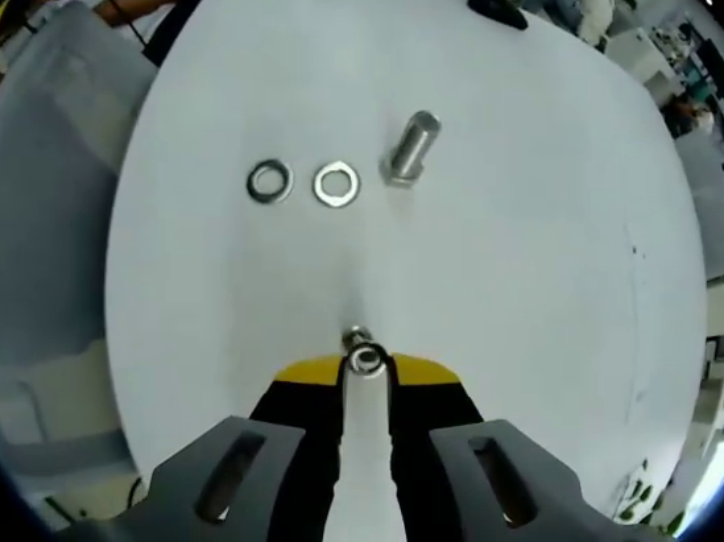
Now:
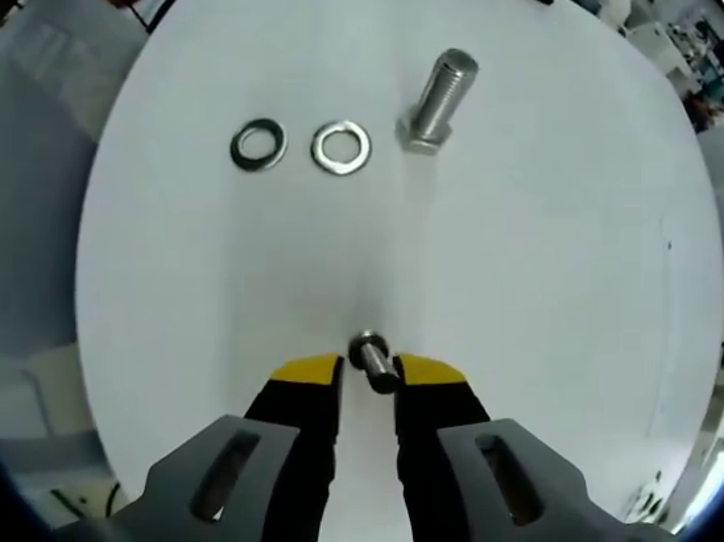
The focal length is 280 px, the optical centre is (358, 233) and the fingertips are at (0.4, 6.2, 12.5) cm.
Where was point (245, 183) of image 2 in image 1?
[259, 214]
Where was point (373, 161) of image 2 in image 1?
[362, 195]
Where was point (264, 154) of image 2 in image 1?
[275, 190]
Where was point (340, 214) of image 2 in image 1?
[337, 238]
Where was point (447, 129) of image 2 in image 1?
[420, 168]
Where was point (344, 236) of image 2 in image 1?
[340, 256]
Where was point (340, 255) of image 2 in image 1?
[337, 271]
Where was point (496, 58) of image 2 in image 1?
[470, 90]
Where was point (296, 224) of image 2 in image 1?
[302, 247]
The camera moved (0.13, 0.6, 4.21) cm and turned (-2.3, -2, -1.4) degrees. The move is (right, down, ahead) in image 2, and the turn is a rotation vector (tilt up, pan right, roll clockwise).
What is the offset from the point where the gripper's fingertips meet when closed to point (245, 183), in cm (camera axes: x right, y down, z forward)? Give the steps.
Same point in image 1: (259, 214)
Lens distortion: too large to triangulate
Depth by eye ≈ 14.9 cm
Right of the camera ≈ -6.4 cm
Down from the camera ≈ -2.9 cm
Offset = (right, down, depth) - fingertips = (-6.4, -2.9, 14.9) - (0.4, 6.2, 12.5) = (-6.8, -9.1, 2.4) cm
Between the fingers? no
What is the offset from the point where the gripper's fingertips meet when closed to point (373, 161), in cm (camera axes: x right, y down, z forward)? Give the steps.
Same point in image 1: (362, 195)
Lens distortion: small
Corrected for the turn = (362, 195) rotated by (2.3, 2, 1.4) degrees = (373, 184)
Shift in y = 184 - 161 = 23 px
Pixels from centre = 184 - 233 = -49 px
Depth = (focal length * move down - pixels from centre * move ahead) / shift = (280 * 0.6 - (-49) * 4.21) / 23 = (168 - (-206.29)) / 23 = 374.29 / 23 = 16.3 cm
Right of the camera = (x - centre x) * depth / focal length = (373 - 358) * 16.3 / 280 = 0.9 cm
Down from the camera = (y - centre y) * depth / focal length = (161 - 233) * 16.3 / 280 = -4.2 cm
Offset = (right, down, depth) - fingertips = (0.9, -4.2, 16.3) - (0.4, 6.2, 12.5) = (0.5, -10.4, 3.8) cm
Between the fingers? no
